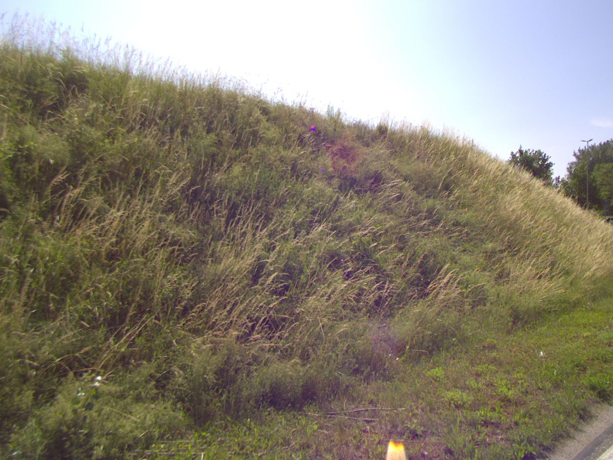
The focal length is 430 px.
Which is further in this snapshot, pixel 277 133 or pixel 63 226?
pixel 277 133

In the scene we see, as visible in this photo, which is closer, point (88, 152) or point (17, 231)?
point (17, 231)

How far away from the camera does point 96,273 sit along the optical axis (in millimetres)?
4752

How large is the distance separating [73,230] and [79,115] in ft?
6.71

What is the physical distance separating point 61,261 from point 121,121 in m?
4.25

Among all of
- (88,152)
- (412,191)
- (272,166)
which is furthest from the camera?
(412,191)

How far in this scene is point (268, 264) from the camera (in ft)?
19.9

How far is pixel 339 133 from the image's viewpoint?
36.2 feet

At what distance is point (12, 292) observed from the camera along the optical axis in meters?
4.21

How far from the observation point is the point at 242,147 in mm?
8637

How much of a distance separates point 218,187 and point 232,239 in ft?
6.42

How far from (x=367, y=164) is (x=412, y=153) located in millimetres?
2865

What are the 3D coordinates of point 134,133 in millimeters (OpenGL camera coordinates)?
(-2611, 1417, -6672)

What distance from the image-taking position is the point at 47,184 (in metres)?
5.95

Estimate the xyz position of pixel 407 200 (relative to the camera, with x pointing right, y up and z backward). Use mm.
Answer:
(2322, 653, -9768)

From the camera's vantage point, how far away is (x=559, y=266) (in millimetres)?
9666

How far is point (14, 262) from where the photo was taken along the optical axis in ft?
14.7

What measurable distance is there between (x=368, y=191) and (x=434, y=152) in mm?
6861

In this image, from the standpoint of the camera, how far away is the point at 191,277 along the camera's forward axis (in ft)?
17.3

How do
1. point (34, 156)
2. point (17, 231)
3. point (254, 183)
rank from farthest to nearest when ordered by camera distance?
point (254, 183) → point (34, 156) → point (17, 231)

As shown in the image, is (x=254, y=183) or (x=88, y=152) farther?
(x=254, y=183)

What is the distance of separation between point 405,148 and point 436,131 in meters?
5.20

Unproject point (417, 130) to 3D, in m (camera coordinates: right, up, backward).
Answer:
(4.10, 3.52, -15.54)
